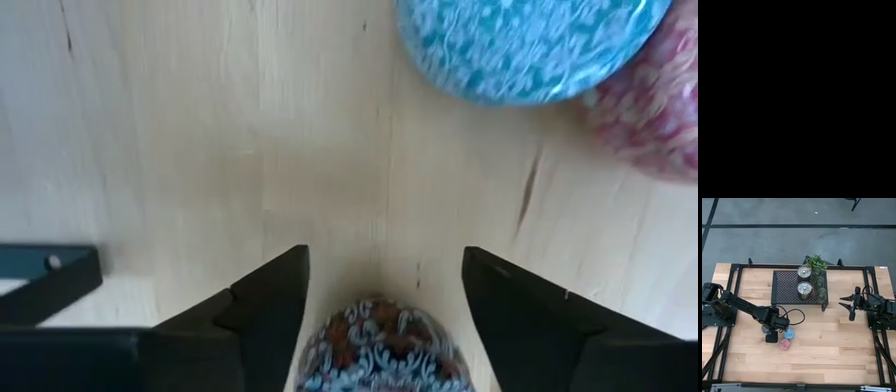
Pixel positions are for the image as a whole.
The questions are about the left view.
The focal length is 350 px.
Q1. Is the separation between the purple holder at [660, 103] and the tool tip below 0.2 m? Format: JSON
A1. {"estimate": true}

